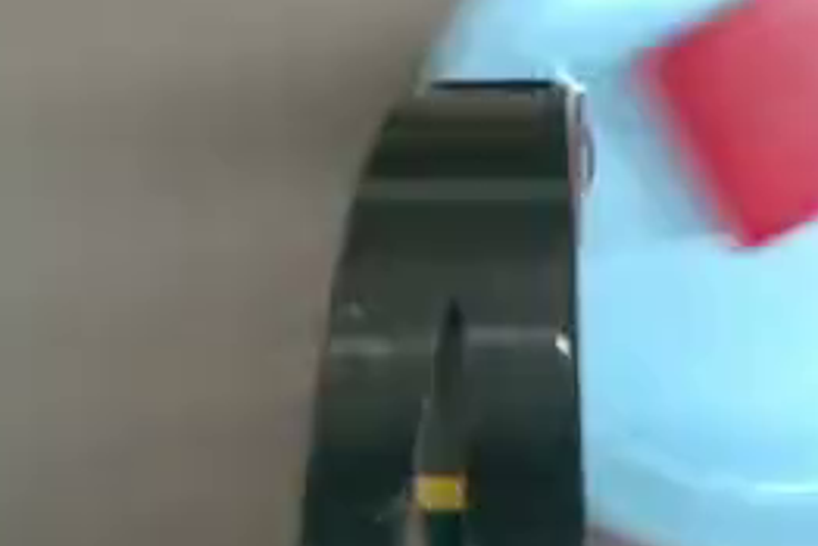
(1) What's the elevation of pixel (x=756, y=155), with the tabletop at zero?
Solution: 1.2 inches
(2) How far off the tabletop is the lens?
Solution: 12.5 inches
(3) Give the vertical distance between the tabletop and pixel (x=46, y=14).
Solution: 0.0 inches
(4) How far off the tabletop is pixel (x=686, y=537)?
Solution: 0.6 inches
